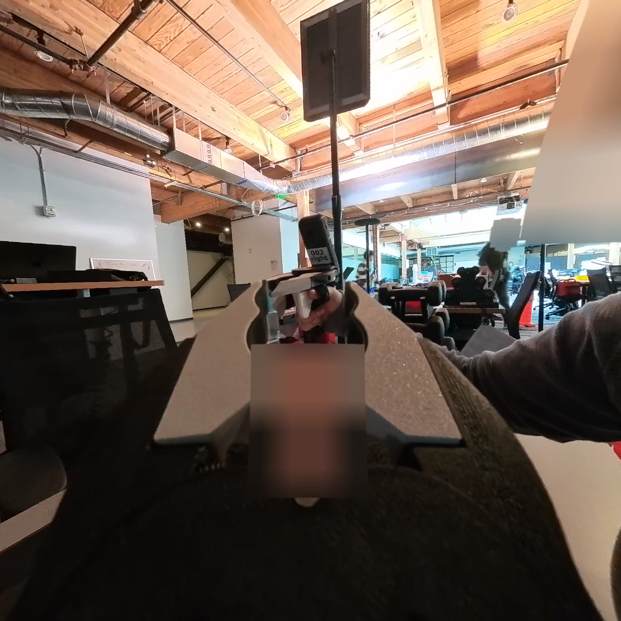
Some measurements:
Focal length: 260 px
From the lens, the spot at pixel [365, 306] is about 112mm away.
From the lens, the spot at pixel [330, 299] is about 394mm away.
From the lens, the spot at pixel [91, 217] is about 3738mm away.
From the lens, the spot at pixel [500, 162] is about 3568mm away.
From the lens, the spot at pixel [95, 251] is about 3768mm away.
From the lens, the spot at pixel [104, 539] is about 46mm away.
